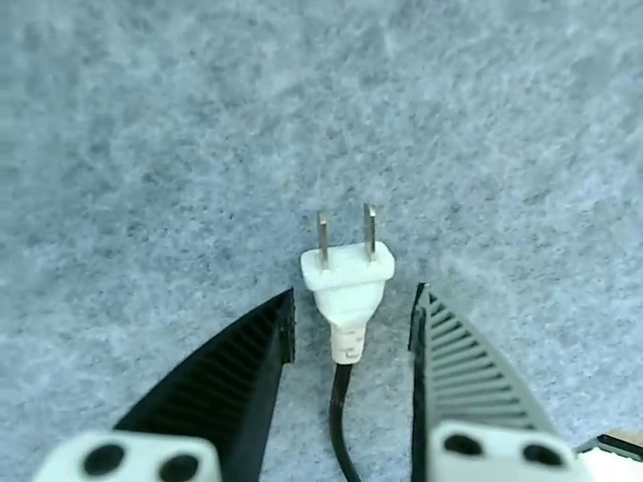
From the camera, how far is the white two-prong plug at pixel x=348, y=276 (meters)?
Answer:
0.115 m.
Verify: the point at x=163, y=323 has smaller depth from the camera than the point at x=637, y=61.
Answer:
No.
Would you say the point at x=551, y=402 is behind the point at x=516, y=465, depth-wise, from the camera's view?
Answer:
Yes.
How far from the camera would you say the point at x=83, y=417 is (meters)?
Answer:
0.150 m.
distance camera the point at x=60, y=115
Use meters.
Answer:
0.094 m.
